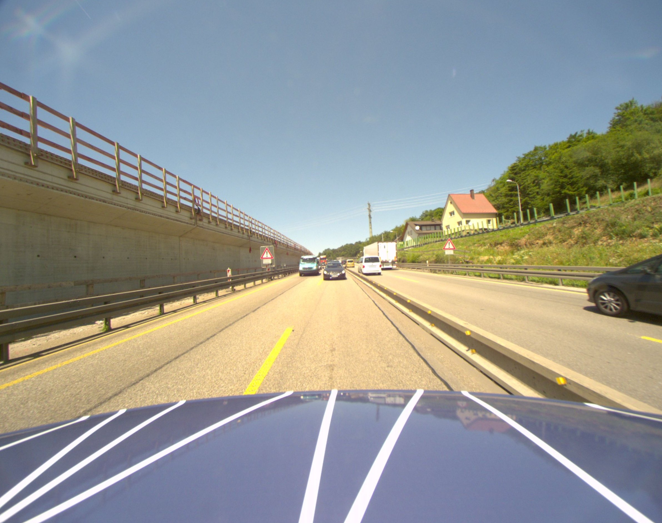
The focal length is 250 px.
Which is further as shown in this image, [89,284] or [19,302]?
[89,284]

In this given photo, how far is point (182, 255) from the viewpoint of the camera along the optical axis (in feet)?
51.7

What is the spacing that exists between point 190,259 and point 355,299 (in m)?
11.8

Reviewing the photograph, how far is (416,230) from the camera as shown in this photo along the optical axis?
69.7 metres

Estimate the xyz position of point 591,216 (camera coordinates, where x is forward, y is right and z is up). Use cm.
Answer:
(1808, 1888, 327)

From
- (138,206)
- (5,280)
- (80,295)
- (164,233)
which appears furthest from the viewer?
(164,233)

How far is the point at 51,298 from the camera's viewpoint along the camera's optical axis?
8455mm

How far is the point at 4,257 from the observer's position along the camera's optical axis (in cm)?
734

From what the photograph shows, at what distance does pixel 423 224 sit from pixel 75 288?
2798 inches

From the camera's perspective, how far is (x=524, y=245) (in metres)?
22.7

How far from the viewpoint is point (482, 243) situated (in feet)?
92.3

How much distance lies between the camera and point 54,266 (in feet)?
28.2

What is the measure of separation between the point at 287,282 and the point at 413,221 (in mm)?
62662

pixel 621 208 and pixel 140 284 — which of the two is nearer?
pixel 140 284

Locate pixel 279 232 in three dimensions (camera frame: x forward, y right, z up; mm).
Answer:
(38930, -7819, 4440)

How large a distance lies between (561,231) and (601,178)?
1340 inches

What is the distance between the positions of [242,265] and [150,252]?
12816 mm

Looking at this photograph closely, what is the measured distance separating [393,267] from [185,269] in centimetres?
2455

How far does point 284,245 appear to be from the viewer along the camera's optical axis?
42.5 meters

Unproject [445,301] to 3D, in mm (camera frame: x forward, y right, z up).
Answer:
(9434, 4311, -1513)

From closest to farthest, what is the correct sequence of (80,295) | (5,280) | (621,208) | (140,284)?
(5,280) < (80,295) < (140,284) < (621,208)

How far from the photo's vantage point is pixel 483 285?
1389cm

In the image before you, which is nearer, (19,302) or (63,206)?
(19,302)
